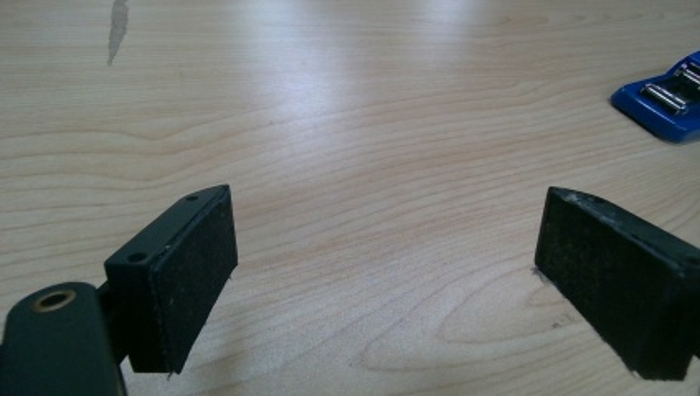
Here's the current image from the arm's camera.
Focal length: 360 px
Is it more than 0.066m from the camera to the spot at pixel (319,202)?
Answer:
Yes.
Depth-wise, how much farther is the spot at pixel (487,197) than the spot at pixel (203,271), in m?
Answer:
About 0.086m.
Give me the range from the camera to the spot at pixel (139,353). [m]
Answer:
About 0.064m.
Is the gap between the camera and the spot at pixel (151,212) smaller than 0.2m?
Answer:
Yes.
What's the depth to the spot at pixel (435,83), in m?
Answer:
About 0.223m.
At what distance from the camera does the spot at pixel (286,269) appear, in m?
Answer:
About 0.127m.
